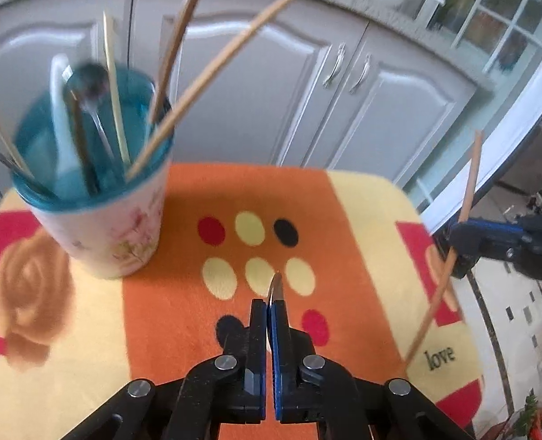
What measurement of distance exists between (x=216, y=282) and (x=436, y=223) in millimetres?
866

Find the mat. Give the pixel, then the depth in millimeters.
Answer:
(364, 237), 332 millimeters

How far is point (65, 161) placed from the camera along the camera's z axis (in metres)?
0.166

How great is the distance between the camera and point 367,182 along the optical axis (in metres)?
0.407

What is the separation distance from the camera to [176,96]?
1.660ft

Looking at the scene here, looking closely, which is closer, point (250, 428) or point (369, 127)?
point (250, 428)

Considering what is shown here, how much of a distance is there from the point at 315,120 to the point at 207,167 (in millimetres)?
401

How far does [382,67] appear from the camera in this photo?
1.740 feet

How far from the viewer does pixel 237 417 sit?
64 mm

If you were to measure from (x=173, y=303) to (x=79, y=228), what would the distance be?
0.363 feet

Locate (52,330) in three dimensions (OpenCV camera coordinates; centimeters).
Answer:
(-18.7, 8.9, 16.6)

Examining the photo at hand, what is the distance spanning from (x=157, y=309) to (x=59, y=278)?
0.337 feet

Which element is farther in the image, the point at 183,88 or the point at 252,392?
the point at 183,88

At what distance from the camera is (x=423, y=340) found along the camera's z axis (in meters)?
0.262

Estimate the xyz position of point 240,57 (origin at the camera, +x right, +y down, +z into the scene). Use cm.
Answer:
(-5.6, -31.7, 46.9)

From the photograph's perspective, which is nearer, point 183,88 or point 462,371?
point 462,371

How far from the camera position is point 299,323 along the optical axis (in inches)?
9.42

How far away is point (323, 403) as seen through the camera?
0.060 meters
